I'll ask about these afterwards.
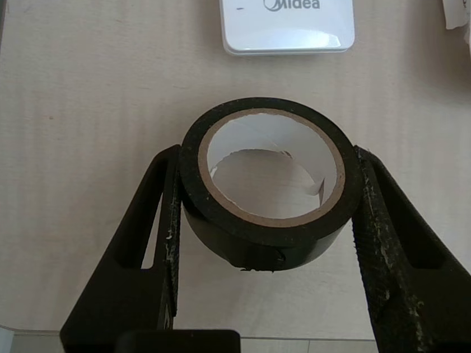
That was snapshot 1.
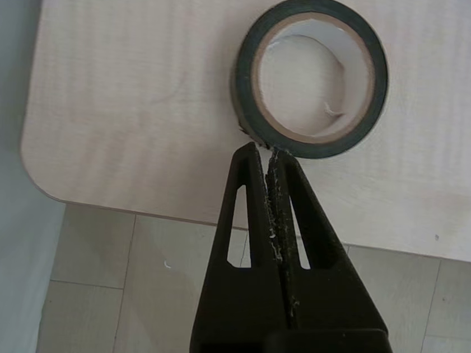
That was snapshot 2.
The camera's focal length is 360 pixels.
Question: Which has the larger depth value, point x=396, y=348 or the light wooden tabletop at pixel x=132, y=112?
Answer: point x=396, y=348

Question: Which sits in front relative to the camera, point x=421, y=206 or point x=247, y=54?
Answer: point x=247, y=54

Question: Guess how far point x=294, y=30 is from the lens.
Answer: ~5.3 inches

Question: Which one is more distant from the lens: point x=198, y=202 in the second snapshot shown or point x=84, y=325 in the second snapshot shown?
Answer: point x=84, y=325 in the second snapshot shown

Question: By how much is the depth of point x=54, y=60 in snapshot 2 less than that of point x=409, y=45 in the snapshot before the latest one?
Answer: 1.1 inches

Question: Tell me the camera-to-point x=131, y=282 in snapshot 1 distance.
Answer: ~2.9 inches

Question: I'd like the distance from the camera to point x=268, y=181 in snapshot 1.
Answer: ~5.9 inches

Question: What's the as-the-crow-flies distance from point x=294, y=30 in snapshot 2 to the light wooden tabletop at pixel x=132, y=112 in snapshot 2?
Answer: ~2.7 inches

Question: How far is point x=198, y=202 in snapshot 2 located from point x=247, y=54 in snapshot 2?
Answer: ~2.3 inches

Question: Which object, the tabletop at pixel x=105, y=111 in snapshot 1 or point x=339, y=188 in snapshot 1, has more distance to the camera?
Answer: the tabletop at pixel x=105, y=111 in snapshot 1

